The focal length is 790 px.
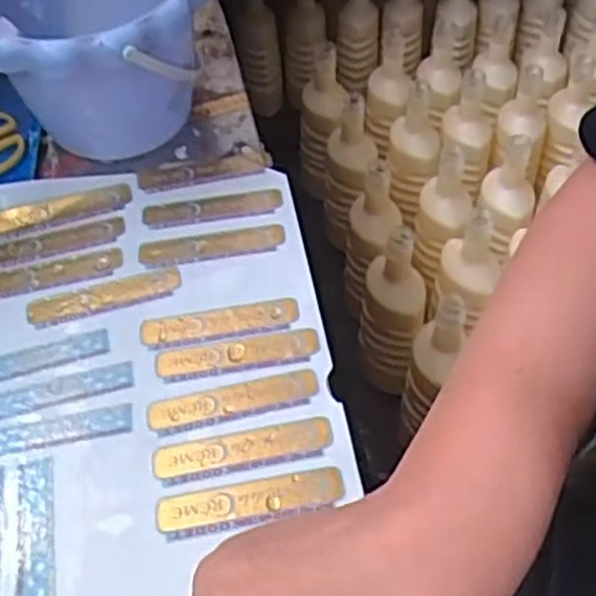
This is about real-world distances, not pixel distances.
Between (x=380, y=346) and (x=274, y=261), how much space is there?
49.5cm

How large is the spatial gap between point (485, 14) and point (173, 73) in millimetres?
1083

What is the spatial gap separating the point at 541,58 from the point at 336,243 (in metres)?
0.424

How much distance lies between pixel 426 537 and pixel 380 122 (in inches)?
41.50

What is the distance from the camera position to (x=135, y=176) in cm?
54.5

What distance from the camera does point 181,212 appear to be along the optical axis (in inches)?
20.77

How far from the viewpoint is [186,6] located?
48.1 centimetres

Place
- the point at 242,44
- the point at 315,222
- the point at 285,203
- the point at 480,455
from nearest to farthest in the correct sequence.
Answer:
the point at 480,455 < the point at 285,203 < the point at 315,222 < the point at 242,44

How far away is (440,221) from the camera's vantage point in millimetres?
1000

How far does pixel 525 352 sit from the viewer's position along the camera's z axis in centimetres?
28.8

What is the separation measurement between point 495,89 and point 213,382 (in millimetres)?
896

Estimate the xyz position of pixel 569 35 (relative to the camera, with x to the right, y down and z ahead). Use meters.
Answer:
(0.484, -0.470, 1.383)

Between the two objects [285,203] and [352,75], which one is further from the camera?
[352,75]

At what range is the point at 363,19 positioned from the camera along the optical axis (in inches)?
51.84

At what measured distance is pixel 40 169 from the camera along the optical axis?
1.840ft

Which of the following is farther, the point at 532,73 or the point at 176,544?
the point at 532,73

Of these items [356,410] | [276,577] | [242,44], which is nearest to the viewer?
[276,577]

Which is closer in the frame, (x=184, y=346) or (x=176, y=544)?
(x=176, y=544)

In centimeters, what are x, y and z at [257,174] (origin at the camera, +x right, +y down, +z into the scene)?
(-2.8, -8.5, 54.3)

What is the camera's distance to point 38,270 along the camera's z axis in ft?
1.654

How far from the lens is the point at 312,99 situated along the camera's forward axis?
45.30 inches

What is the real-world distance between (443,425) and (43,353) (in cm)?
27.7

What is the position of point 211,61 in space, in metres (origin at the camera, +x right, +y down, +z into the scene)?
(-0.068, -0.187, 0.625)
